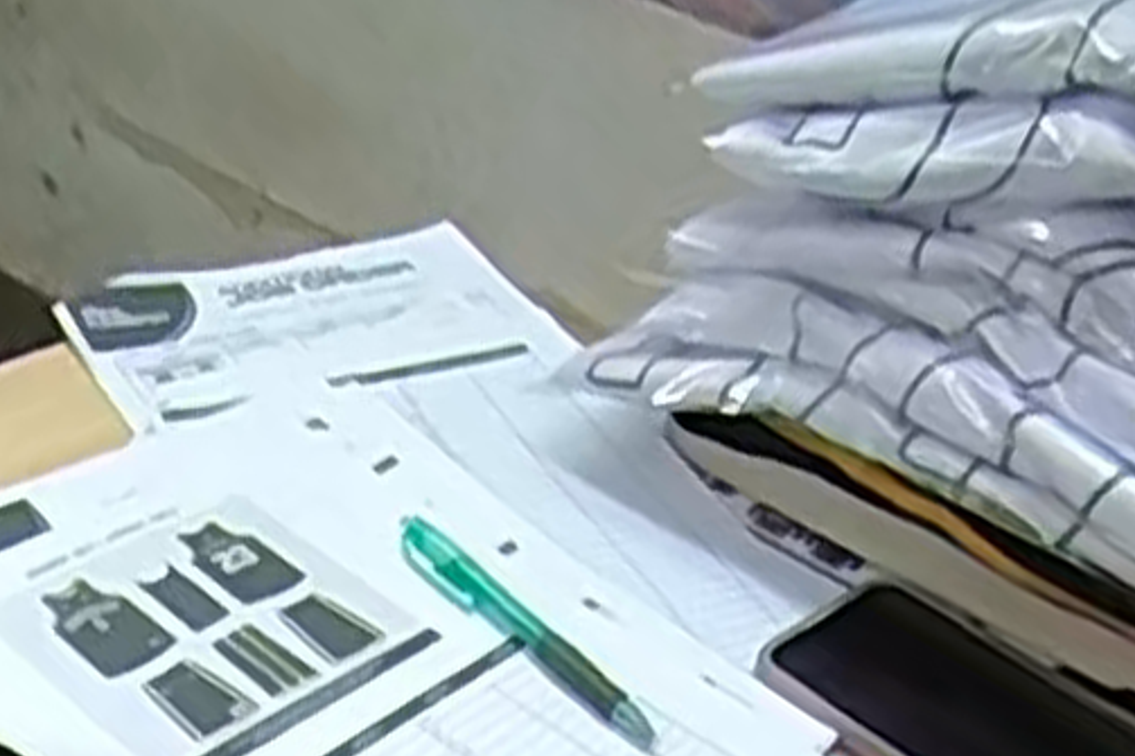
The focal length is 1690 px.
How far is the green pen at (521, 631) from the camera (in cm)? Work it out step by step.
Edges: (401, 527), (656, 746)
Physical span across the view ≈ 12.0 cm
Span in the image = √((656 - 401)² + (746 - 527)²) = 336 px
Distance from the camera = focal length × physical span / span in the image = 1690 × 12.0 / 336 = 60.4 cm
